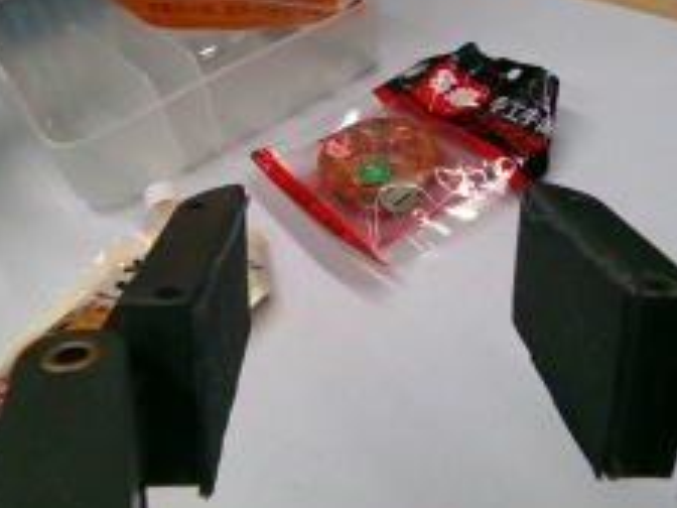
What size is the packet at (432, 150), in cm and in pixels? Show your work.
Real size ≈ 14.6 cm
Edges: (309, 217), (556, 83)
Size in pixels = √((556 − 309)² + (217 − 83)²) = 281 px
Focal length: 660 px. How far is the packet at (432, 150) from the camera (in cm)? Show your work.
Distance = focal length × real size ÷ size in pixels = 660 × 14.6 ÷ 281 = 34.3 cm
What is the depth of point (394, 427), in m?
0.233
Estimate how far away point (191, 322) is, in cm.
7.1
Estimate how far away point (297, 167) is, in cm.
34.0
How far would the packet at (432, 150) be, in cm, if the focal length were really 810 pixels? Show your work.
Distance = focal length × real size ÷ size in pixels = 810 × 14.6 ÷ 281 = 42.1 cm
